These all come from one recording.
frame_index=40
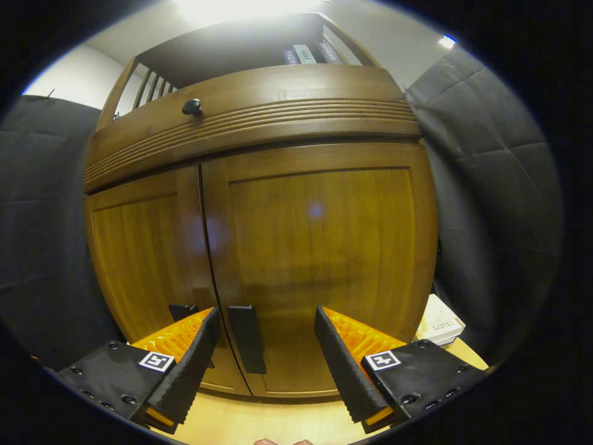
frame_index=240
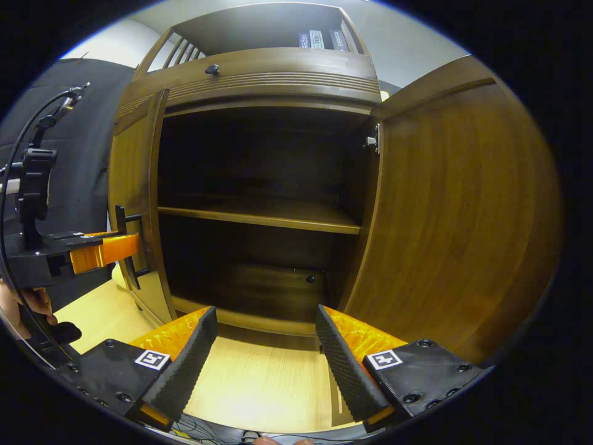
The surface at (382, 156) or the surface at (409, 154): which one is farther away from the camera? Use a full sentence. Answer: Depth comparison of the surface at (382, 156) and the surface at (409, 154): the farther is the surface at (382, 156).
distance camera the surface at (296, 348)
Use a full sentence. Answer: In camera coordinates, the surface at (296, 348) has a depth of 42.2 centimetres.
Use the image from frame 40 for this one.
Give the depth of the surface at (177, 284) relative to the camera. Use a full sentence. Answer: Looking through the camera, the surface at (177, 284) is about 21.9 centimetres away.
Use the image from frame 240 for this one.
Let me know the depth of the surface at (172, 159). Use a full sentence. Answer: The camera is separated from the surface at (172, 159) by 50.7 centimetres.
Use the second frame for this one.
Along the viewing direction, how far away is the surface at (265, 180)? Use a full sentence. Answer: The picture puts the surface at (265, 180) at a depth of 60.9 centimetres.
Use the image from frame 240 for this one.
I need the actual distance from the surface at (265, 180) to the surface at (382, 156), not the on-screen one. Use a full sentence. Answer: The distance from the surface at (265, 180) to the surface at (382, 156) is 42.6 centimetres.
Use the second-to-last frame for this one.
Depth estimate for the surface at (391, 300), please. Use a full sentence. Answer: The surface at (391, 300) appears at a camera distance of 21.6 centimetres.
